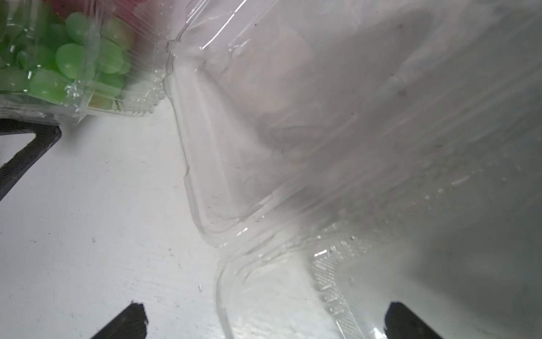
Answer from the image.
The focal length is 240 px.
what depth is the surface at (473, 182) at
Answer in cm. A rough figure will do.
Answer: 10 centimeters
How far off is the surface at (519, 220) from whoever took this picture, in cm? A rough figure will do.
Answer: 10 centimeters
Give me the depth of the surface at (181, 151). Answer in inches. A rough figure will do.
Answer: 7 inches
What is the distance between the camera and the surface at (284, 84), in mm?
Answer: 140 millimeters
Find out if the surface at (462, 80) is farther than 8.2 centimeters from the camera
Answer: yes
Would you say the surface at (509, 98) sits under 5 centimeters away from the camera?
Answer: no
